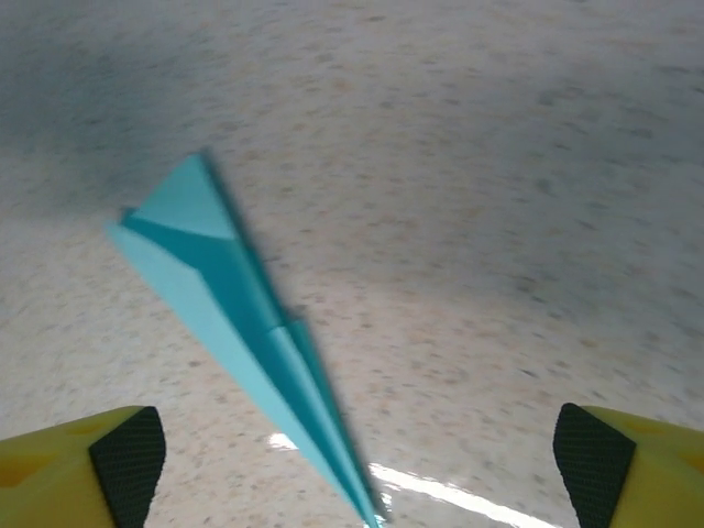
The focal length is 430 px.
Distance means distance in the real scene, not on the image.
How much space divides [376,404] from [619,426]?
0.113 m

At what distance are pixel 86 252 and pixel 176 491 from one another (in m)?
0.148

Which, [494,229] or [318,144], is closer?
[494,229]

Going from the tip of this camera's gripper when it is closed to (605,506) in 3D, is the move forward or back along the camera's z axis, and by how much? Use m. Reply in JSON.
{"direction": "back", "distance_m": 0.017}

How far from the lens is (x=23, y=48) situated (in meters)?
0.293

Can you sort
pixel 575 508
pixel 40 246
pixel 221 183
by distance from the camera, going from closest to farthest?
pixel 575 508 → pixel 221 183 → pixel 40 246

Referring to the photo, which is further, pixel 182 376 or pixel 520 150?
pixel 182 376

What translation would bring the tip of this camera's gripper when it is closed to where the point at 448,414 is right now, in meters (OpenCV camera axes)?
(0.035, 0.022, 0.074)

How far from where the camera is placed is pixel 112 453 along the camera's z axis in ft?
0.249

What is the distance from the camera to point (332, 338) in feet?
0.618

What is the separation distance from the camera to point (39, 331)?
27.4 cm

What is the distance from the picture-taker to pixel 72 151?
26.7 centimetres

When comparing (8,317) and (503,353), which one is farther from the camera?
(8,317)

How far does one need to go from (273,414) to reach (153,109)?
0.178 metres

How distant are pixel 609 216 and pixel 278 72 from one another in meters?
0.157

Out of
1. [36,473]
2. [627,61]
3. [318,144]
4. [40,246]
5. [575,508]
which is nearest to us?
[36,473]

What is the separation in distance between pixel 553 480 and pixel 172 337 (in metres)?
0.187

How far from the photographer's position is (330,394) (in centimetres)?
18.8

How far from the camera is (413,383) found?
173 millimetres

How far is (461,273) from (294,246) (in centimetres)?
7.7

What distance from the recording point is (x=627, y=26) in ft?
0.482

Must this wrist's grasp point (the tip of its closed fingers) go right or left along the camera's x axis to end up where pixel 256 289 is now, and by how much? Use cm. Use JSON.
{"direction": "left", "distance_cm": 4.7}

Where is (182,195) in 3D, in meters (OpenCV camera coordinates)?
(-0.088, -0.038, 0.220)

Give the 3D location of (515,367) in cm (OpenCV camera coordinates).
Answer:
(5.9, 3.7, 15.8)

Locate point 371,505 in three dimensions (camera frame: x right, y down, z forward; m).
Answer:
(0.007, 0.098, 0.177)

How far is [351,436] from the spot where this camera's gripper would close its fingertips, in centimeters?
9.7

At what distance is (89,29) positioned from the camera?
0.265 m
